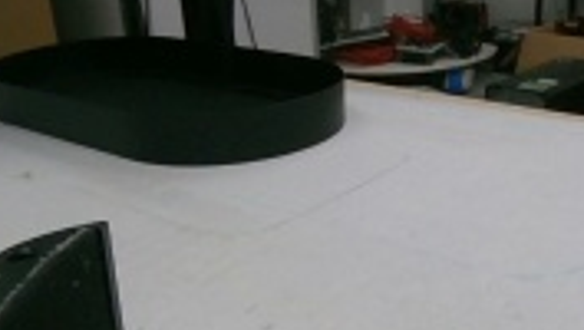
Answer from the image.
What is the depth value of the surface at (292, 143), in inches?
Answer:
Somewhere near 16.4 inches.
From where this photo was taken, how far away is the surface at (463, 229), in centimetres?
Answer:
The camera is 30.6 centimetres from the surface at (463, 229).
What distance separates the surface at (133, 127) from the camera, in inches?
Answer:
16.4 inches or so.
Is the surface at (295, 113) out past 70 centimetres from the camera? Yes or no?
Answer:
No.
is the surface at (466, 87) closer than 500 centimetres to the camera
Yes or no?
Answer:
Yes.
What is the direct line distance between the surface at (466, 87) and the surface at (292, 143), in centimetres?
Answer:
It's about 272.3 centimetres.
